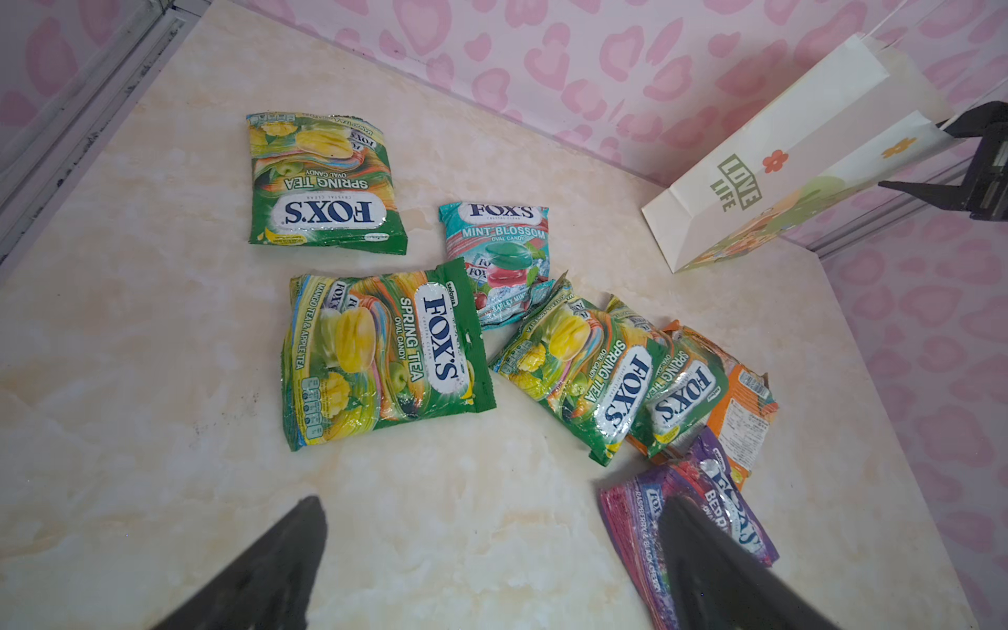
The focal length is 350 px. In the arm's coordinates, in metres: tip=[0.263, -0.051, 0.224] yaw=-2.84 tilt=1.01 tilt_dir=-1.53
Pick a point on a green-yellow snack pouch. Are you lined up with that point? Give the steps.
Green-yellow snack pouch: at (323, 200)
Spot straight below the gripper: (378, 517)
Error right in the image ≈ -0.087 m
Error up in the image ≈ 0.243 m
Image right, in the arm's axes = (cos(yaw), sin(yaw)) = (cos(-2.84), sin(-2.84)) = (-0.955, -0.297)
Image up, in the arm's axes = (-sin(yaw), cos(yaw)) = (0.297, -0.955)
Move = error right · image right + error up · image up = -0.087 · (-0.955, -0.297) + 0.243 · (0.297, -0.955) = (0.155, -0.206) m
New position = tip + move = (0.263, -0.051) + (0.155, -0.206) = (0.418, -0.257) m
Distance to move = √(0.155² + (-0.206)²) = 0.258 m
Lined up (within 0.02 m)? 0.258 ≥ 0.02, so no
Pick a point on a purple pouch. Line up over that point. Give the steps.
Purple pouch: at (705, 455)
Spot straight below the gripper: (378, 517)
Error right in the image ≈ 0.314 m
Error up in the image ≈ 0.049 m
Image right, in the arm's axes = (cos(yaw), sin(yaw)) = (cos(-2.84), sin(-2.84)) = (-0.955, -0.297)
Image up, in the arm's axes = (-sin(yaw), cos(yaw)) = (0.297, -0.955)
Move = error right · image right + error up · image up = 0.314 · (-0.955, -0.297) + 0.049 · (0.297, -0.955) = (-0.285, -0.140) m
New position = tip + move = (0.263, -0.051) + (-0.285, -0.140) = (-0.022, -0.191) m
Distance to move = √((-0.285)² + (-0.140)²) = 0.318 m
Already lined up (within 0.02 m)? 0.318 ≥ 0.02, so no
